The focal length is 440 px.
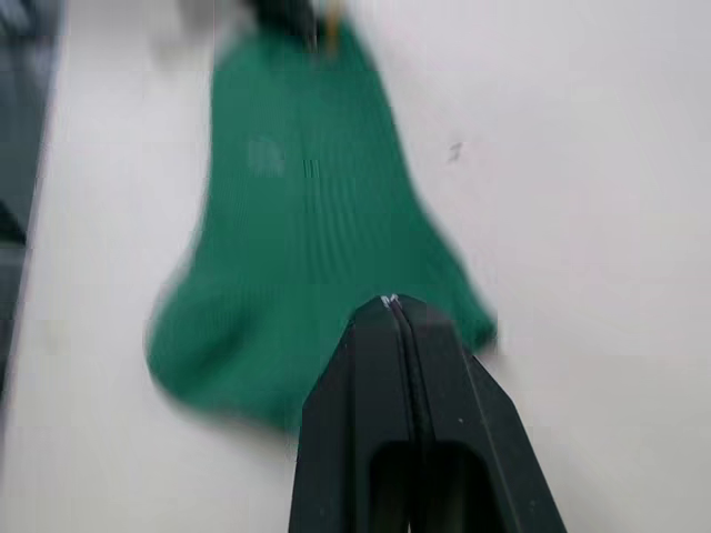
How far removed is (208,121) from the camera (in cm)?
21.0

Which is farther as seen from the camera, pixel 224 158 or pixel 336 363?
pixel 224 158

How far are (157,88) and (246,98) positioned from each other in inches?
2.26

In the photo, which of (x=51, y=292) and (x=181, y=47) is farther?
(x=181, y=47)

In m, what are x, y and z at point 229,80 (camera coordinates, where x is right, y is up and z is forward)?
(-0.064, 0.092, 0.217)

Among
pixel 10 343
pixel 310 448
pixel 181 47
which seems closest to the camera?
pixel 310 448

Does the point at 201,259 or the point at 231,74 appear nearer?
the point at 201,259

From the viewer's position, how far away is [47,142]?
0.662ft

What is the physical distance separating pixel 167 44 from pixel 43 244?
14.9 centimetres

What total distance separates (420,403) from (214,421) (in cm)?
8.3

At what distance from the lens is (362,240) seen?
0.15 metres

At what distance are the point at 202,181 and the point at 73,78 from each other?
12.0 cm

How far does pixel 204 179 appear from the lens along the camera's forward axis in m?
0.19

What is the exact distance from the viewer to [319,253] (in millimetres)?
148

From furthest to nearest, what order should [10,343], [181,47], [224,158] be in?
1. [181,47]
2. [224,158]
3. [10,343]

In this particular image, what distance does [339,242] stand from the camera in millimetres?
151

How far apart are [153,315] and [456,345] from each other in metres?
0.11

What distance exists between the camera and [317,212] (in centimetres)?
16.0

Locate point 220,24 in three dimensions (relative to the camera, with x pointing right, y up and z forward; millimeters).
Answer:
(-82, 144, 260)

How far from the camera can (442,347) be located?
6.9 centimetres

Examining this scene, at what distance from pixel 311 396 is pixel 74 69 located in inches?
10.32

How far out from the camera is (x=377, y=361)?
0.218 ft

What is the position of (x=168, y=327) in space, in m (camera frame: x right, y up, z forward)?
(-0.056, -0.019, 0.128)
